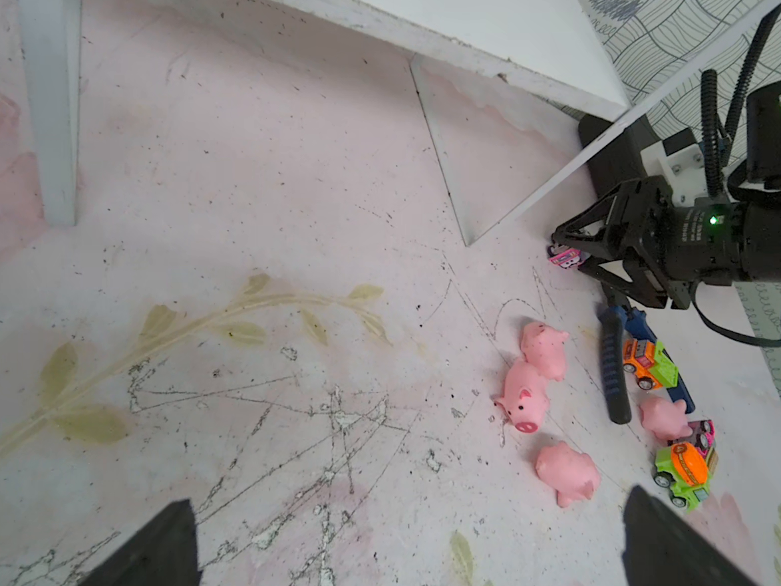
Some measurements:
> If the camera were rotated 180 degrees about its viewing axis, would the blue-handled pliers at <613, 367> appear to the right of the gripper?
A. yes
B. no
B
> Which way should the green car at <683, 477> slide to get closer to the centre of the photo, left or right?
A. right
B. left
B
